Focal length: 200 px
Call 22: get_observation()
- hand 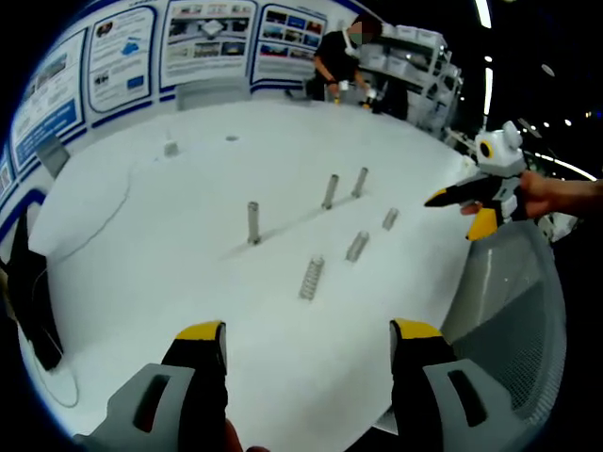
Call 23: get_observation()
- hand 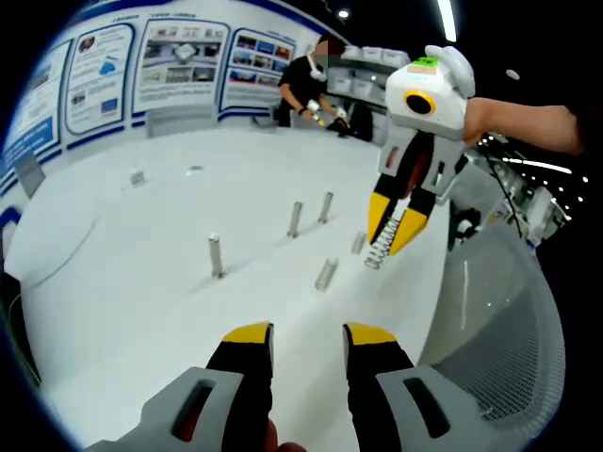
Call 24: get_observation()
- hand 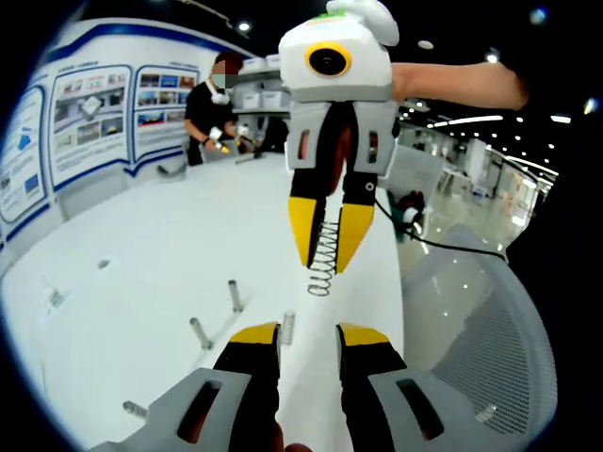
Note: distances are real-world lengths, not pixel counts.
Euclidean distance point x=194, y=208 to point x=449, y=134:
248.8 in.
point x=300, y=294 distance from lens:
12.1 in.
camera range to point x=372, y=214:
4.6 in.
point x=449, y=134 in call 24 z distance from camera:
162.0 in.
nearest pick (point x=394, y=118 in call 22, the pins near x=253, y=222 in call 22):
The pins near x=253, y=222 in call 22.
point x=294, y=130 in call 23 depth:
49.1 in.
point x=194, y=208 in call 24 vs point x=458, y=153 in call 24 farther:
Point x=458, y=153 in call 24.
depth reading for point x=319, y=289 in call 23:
9.3 in.
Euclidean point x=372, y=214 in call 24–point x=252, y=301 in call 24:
9.3 in.
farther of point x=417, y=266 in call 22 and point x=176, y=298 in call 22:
Point x=417, y=266 in call 22.
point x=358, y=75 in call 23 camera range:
101.2 in.
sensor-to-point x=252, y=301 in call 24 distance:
11.1 in.
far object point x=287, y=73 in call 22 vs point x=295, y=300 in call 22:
Point x=287, y=73 in call 22.
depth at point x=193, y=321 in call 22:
6.3 in.
